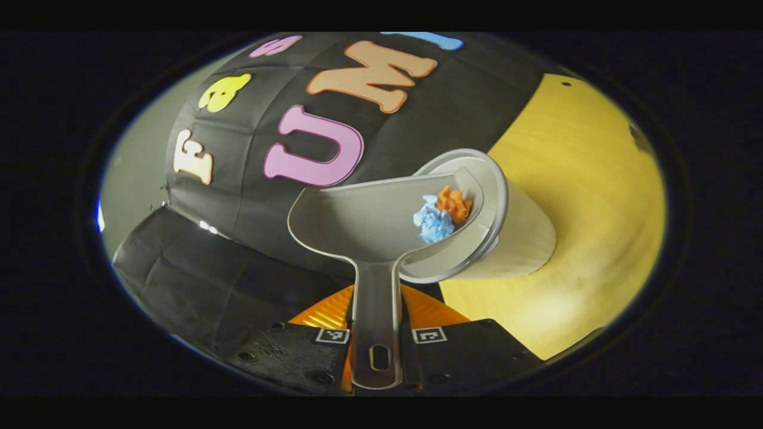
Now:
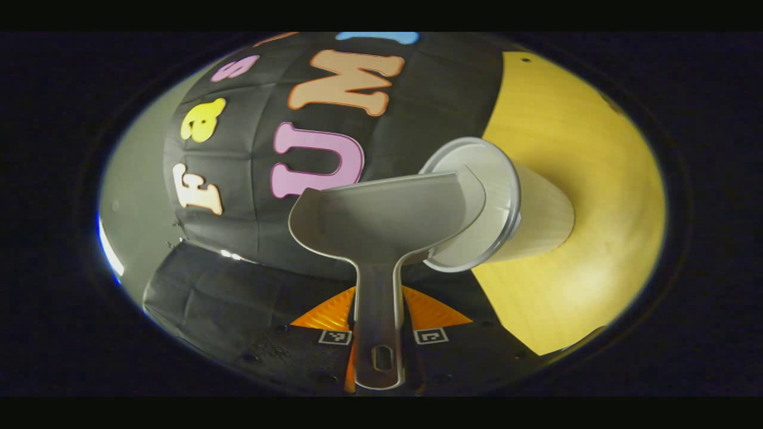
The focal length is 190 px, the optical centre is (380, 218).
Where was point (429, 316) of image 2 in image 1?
on the gripper
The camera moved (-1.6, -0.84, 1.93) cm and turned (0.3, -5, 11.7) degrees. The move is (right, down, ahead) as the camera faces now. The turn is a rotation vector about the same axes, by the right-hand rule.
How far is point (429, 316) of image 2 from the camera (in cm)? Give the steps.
Match in image 1: it moves with the camera, so can't triangulate
Depth by eye ≈ 8.7 cm
